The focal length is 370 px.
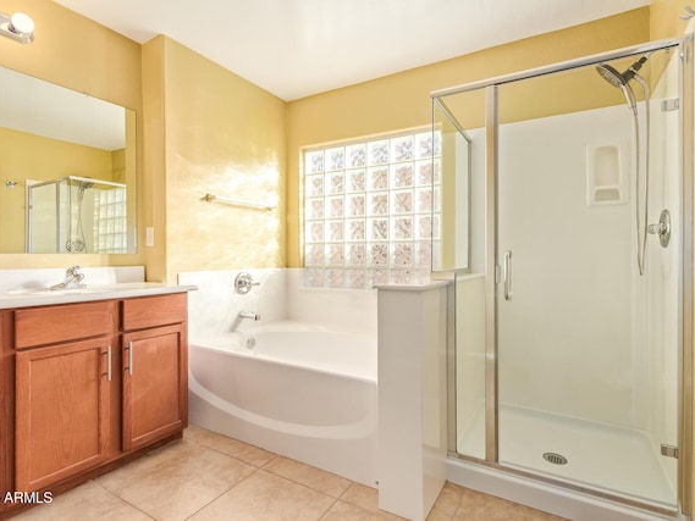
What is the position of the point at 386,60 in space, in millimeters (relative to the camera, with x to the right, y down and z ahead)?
(266, -1353, 2484)

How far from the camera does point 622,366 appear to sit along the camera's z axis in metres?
1.93

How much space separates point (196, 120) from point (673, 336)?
2.75 metres

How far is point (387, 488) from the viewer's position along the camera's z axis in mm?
1439

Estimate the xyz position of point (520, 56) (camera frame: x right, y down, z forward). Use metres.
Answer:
(1.08, -1.26, 2.26)

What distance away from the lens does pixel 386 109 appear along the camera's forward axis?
107 inches

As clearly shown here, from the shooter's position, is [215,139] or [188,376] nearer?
[188,376]

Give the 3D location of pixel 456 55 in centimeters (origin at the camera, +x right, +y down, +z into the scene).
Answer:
(72, -136, 243)

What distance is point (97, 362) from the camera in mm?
1630

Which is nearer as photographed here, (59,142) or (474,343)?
(474,343)

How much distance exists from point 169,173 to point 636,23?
2.78m

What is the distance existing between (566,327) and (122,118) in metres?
2.91

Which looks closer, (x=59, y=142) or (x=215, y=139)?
(x=59, y=142)

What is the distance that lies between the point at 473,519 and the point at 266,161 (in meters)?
2.64

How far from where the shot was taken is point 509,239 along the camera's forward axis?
1980mm

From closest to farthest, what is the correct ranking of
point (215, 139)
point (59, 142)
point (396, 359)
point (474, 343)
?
point (396, 359) < point (474, 343) < point (59, 142) < point (215, 139)

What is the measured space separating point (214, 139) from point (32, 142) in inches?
37.7

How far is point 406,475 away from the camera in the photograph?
140 cm

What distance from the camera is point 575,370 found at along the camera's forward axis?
6.81 ft

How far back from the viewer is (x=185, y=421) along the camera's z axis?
1999 mm

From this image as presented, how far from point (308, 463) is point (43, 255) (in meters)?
1.71

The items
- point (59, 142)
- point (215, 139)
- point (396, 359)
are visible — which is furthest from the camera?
point (215, 139)

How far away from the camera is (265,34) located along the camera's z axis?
222 cm
